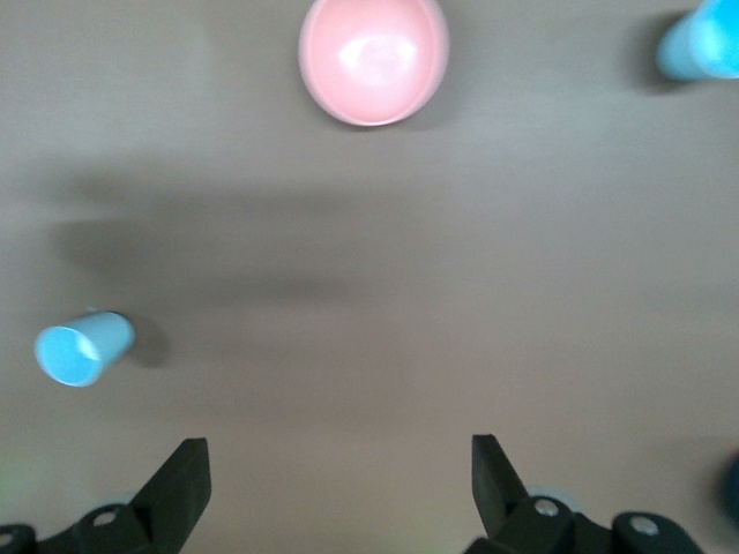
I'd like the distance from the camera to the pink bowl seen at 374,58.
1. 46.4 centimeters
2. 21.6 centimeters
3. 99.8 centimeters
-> 1.
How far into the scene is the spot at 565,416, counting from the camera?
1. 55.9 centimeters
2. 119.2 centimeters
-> 1.
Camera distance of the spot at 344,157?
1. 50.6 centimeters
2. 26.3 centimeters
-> 1.
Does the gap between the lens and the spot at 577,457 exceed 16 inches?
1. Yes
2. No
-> 1.
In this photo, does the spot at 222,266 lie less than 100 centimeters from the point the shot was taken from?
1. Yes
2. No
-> 1.
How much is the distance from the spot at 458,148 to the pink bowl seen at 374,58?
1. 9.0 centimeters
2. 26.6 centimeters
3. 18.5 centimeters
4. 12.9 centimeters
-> 4.
